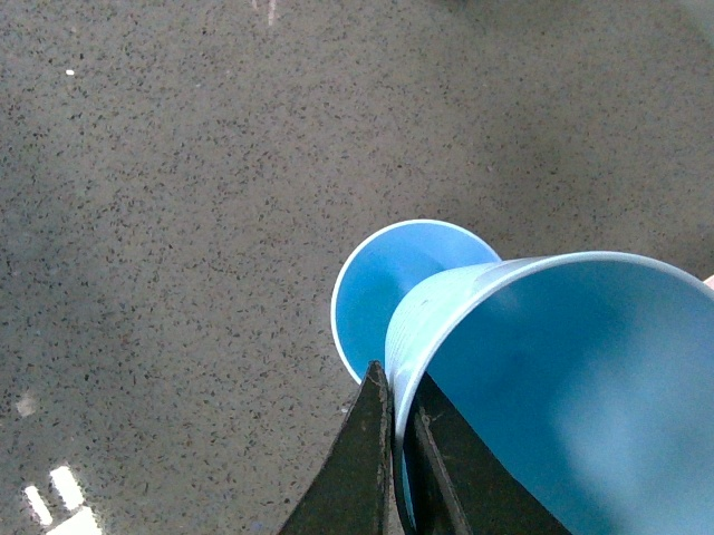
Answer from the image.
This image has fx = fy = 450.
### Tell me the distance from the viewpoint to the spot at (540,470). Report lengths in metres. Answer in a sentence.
I'd say 0.131 m.

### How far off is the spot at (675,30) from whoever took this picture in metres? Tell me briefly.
Roughly 0.332 m from the viewpoint.

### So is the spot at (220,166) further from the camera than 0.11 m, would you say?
yes

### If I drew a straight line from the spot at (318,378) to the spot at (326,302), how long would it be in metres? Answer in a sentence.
I get 0.042 m.

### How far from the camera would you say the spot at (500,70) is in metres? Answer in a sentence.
The depth is 0.299 m.

